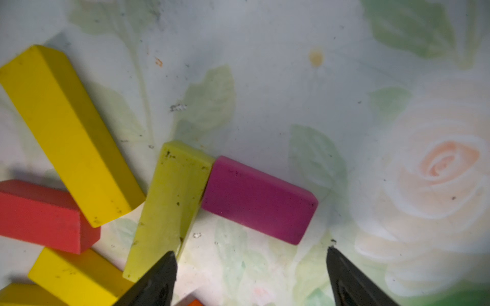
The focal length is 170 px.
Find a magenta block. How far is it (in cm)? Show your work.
Pixel: (258, 200)
Edges: (208, 180), (310, 221)
Span in the image = sqrt((310 - 208)^2 + (221 - 180)^2) = 110 px
Physical span ≈ 6.0 cm
Depth = focal length * physical span / span in the image = 170 * 6.0 / 110 = 9.3 cm
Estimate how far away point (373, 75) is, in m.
0.091
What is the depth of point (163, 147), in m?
0.091
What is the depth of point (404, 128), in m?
0.096
